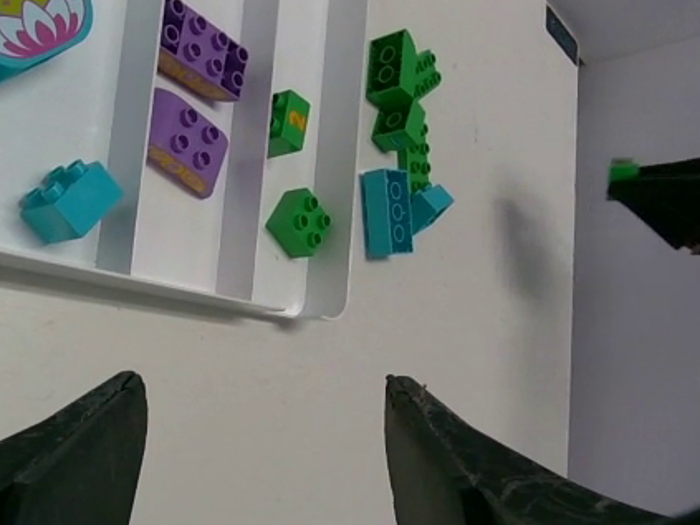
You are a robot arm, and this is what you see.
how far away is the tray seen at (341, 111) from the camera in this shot 45.6 centimeters
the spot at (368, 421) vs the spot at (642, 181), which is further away the spot at (642, 181)
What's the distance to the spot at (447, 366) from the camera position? 59.2 centimeters
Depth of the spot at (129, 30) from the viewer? 33.3 centimeters
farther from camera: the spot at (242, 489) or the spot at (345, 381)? the spot at (345, 381)
